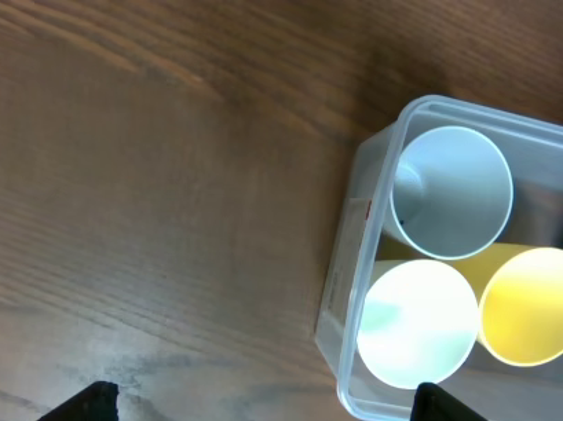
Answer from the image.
<question>Is the white cup at [421, 317]'s pixel column index in the image lower than the yellow cup at [532, 281]'s?
1) no
2) yes</question>
<answer>2</answer>
<question>Rotate this picture by 180°. Which side is the white cup at [421, 317] on relative to the yellow cup at [532, 281], right or left?
1) left
2) right</question>
<answer>2</answer>
